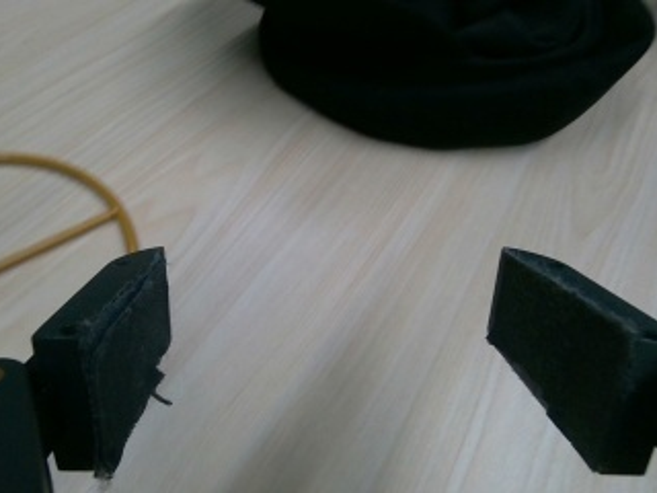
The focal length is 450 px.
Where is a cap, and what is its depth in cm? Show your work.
Pixel: (456, 70)
Edges: (272, 74), (623, 74)
Size in the image = 623 - 272 = 351 px
Real size ≈ 19.5 cm
Depth = focal length · real size / size in the image = 450 · 19.5 / 351 = 25.0 cm
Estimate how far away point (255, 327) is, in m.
0.19
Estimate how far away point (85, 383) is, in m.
0.07
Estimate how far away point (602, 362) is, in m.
0.07
